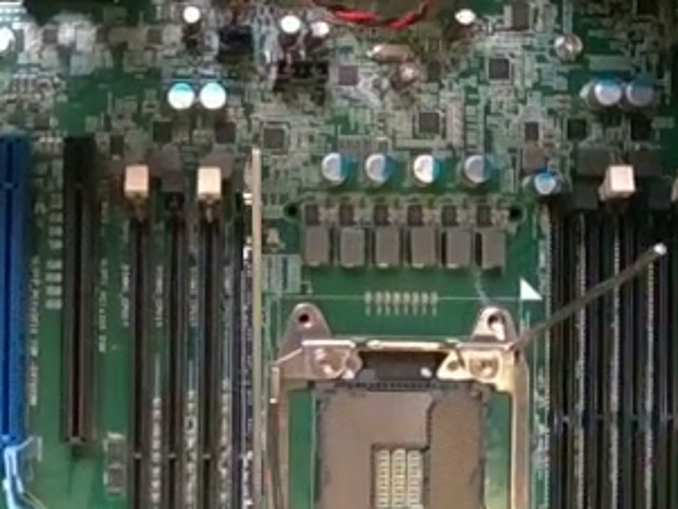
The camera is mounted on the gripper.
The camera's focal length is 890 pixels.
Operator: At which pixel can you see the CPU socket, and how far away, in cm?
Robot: [397, 467], 27.0 cm
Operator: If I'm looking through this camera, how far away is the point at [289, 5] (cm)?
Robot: 27.0
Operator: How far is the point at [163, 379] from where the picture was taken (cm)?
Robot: 26.0
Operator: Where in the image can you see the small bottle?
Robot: can't see any small bottle
